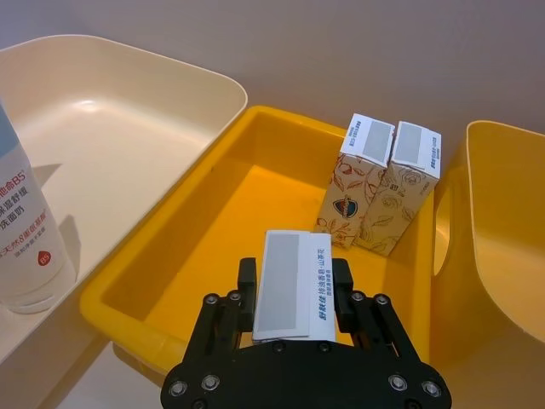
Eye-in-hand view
Query: What is the distance between the small yellow bin at x=213, y=183 and pixel x=110, y=283, measured point to point? Measure in mm. No need to be exact. Format: JSON
Result: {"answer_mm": 115}
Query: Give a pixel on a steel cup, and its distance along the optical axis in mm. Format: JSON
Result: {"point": null, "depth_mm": null}
Query: Are the camera and pixel x=142, y=229 more than 290 mm apart? Format: JSON
Result: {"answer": false}
Query: does the camera sit more than 500 mm from pixel x=383, y=162
Format: JSON
Result: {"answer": false}
Query: Can you see the white carton? Format: JSON
Result: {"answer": true}
